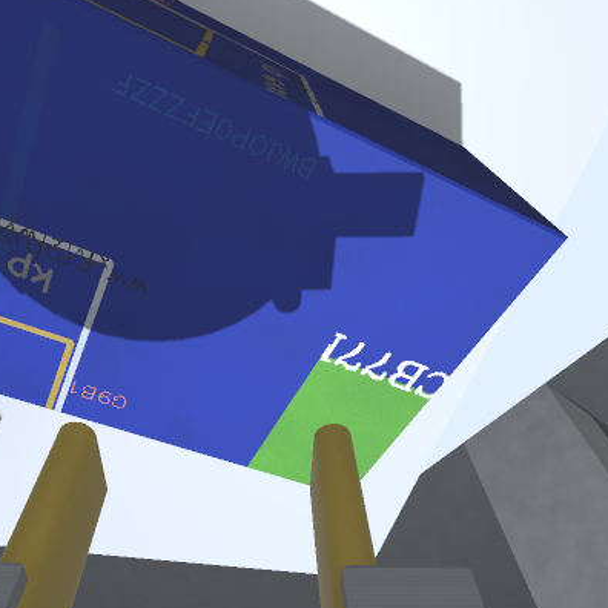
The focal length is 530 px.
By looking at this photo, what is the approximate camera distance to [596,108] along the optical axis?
195 millimetres

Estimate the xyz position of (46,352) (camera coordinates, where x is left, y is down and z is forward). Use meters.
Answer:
(0.070, 0.013, 0.139)

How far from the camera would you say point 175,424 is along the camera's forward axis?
6.21 inches

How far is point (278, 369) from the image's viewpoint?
0.149m

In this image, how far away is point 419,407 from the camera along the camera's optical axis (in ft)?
0.532

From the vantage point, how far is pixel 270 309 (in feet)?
0.453

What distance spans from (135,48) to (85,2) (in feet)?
0.038

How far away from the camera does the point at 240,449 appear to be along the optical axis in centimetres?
16.6

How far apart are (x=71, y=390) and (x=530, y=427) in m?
1.525

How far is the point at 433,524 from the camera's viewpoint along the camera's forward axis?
1.858 metres

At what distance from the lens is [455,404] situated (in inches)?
10.65

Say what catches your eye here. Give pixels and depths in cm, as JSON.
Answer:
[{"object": "box", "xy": [197, 226], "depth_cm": 12.3}]

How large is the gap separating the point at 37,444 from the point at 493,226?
0.793 feet

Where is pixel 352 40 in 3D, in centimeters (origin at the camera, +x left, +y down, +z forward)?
(-1.5, -8.6, 17.5)
